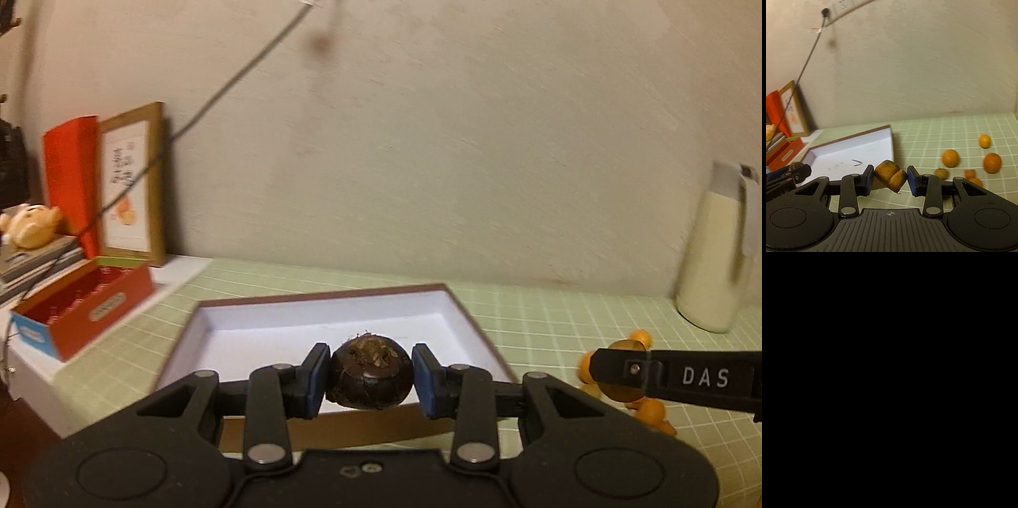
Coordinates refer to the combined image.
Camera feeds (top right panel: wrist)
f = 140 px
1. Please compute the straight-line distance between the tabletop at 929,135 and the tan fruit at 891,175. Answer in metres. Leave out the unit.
0.320
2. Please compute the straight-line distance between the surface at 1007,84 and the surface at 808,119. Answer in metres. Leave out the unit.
1.031
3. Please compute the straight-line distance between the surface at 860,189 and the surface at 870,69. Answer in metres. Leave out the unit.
0.511
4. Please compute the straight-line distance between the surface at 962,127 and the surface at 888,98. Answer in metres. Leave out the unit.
0.299
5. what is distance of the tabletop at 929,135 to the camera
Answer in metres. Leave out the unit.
0.421
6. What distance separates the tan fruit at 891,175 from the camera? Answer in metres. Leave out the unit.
0.122
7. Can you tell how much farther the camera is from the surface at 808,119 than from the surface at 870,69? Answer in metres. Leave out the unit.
0.289
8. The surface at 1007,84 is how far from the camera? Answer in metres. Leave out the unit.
0.361
